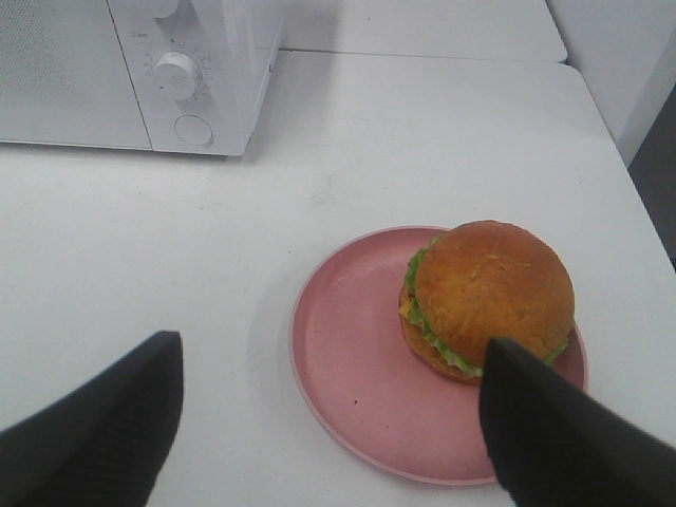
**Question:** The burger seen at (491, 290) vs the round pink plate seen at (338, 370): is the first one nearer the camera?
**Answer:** Yes.

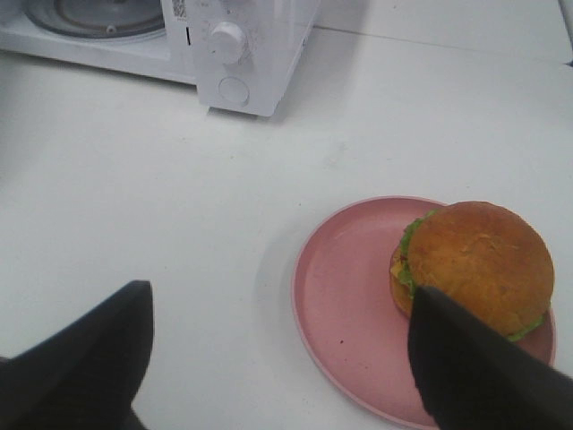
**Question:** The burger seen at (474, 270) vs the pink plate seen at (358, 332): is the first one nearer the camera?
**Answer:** Yes.

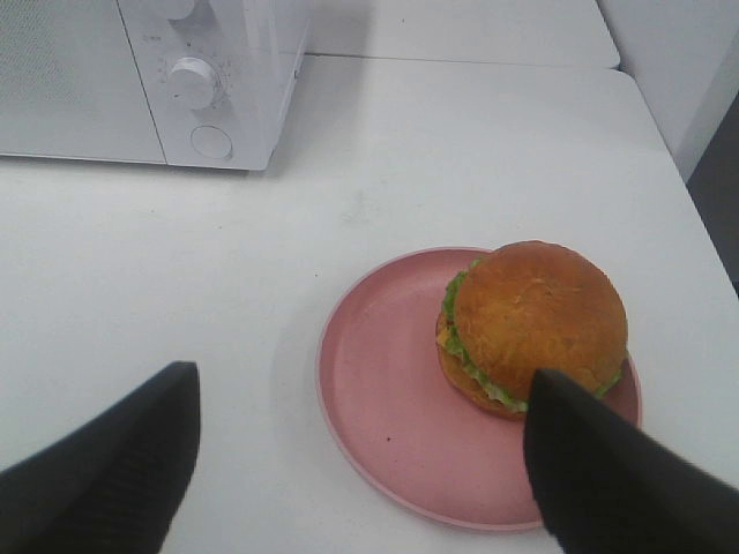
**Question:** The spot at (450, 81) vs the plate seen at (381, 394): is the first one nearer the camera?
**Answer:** No.

